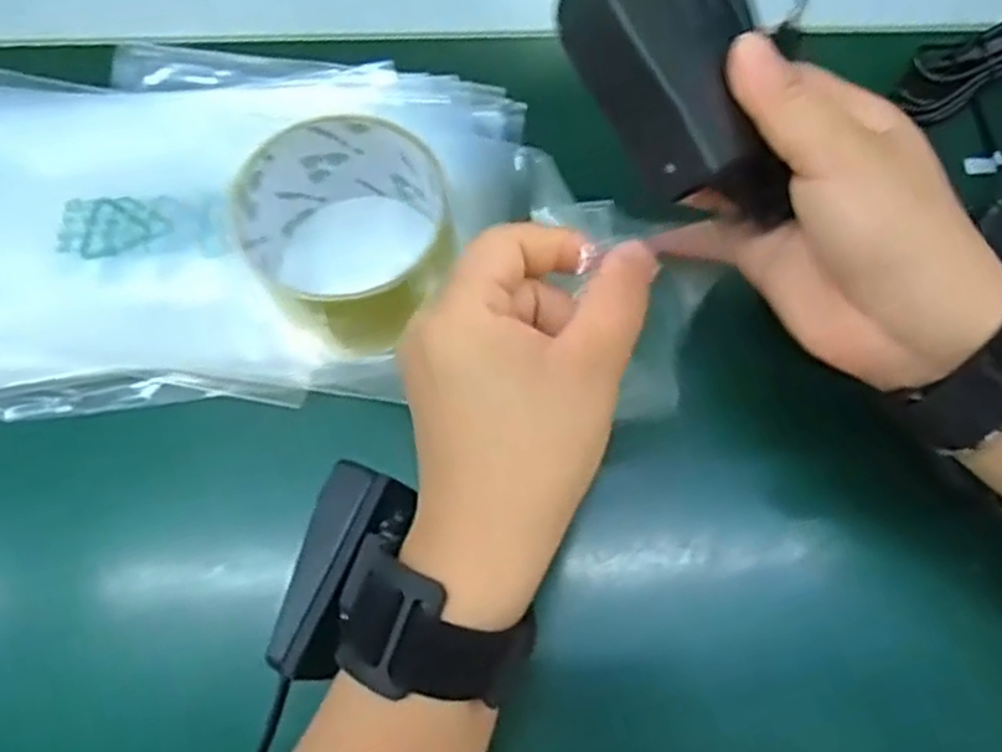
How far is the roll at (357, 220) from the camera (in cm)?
33.7
